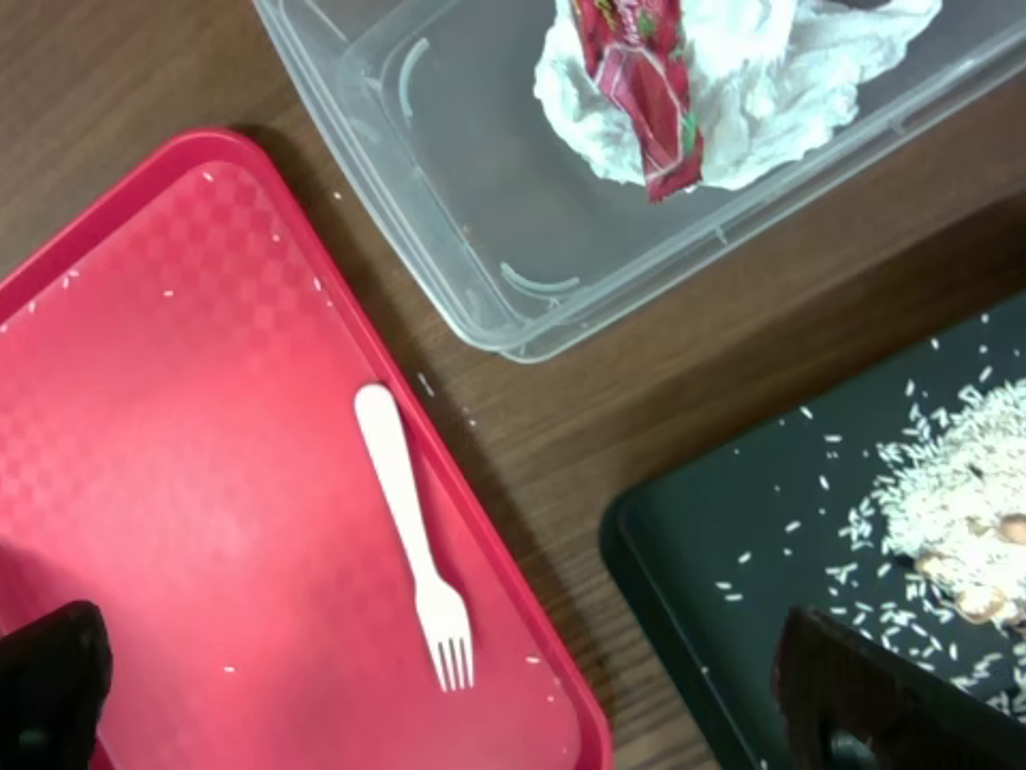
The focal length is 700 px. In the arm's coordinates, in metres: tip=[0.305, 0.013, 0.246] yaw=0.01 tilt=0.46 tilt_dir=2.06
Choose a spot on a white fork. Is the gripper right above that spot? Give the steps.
White fork: pixel (443, 619)
Where the gripper would land: (559, 441)
Gap right in the image ≈ -0.057 m
Gap up in the image ≈ -0.092 m
Image right, in the arm's axes = (cos(yaw), sin(yaw)) = (cos(0.01), sin(0.01)) = (1.000, 0.010)
Image up, in the arm's axes = (-sin(yaw), cos(yaw)) = (-0.010, 1.000)
Move = gap right * image right + gap up * image up = -0.057 * (1.000, 0.010) + (-0.092) * (-0.010, 1.000) = (-0.056, -0.093) m
Goal = tip + move = (0.305, 0.013) + (-0.056, -0.093) = (0.249, -0.080) m
Length of the move = sqrt((-0.056)^2 + (-0.093)^2) = 0.109 m
Lined up (within 0.02 m)? 0.109 >= 0.02, so no
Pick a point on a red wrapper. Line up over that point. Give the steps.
Red wrapper: pixel (672, 148)
Where the gripper would land: (559, 441)
Gap right in the image ≈ 0.048 m
Gap up in the image ≈ 0.130 m
Image right, in the arm's axes = (cos(yaw), sin(yaw)) = (cos(0.01), sin(0.01)) = (1.000, 0.010)
Image up, in the arm's axes = (-sin(yaw), cos(yaw)) = (-0.010, 1.000)
Move = gap right * image right + gap up * image up = 0.048 * (1.000, 0.010) + 0.130 * (-0.010, 1.000) = (0.047, 0.130) m
Goal = tip + move = (0.305, 0.013) + (0.047, 0.130) = (0.352, 0.143) m
Length of the move = sqrt(0.047^2 + 0.130^2) = 0.138 m
Lined up before moving (within 0.02 m)? 0.138 >= 0.02, so no
